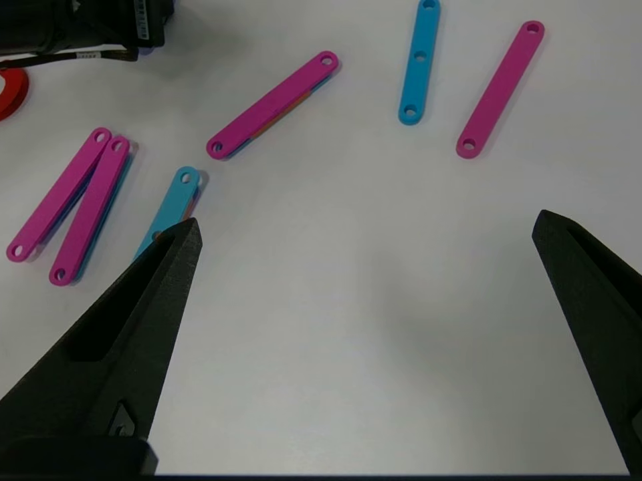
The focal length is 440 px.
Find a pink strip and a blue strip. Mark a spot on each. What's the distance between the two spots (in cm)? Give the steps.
Pink strip: at (293, 89), depth: about 34.5 cm
Blue strip: at (412, 104), depth: about 32.9 cm
Offset across the image: about 9.3 cm
Depth offset = 34.5 - 32.9 = 1.6 cm
Total distance = sqrt(offset across the image^2 + depth offset^2) = sqrt(9.3^2 + 1.6^2) = 9.4 cm
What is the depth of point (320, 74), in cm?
34.5
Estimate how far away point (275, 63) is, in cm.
37.1
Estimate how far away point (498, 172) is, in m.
0.311
